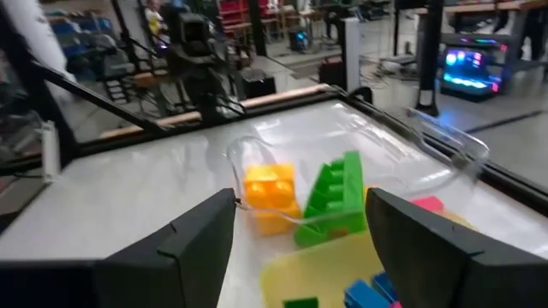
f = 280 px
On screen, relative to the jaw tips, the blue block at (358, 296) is lower.
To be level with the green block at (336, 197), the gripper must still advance 7 inches.
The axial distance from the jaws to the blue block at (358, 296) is 3 inches.
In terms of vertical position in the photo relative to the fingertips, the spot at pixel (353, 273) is further down.
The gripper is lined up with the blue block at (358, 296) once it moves 2 inches to the right and 5 inches down.
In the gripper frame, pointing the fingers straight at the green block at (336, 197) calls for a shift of 2 inches to the right and 4 inches down.
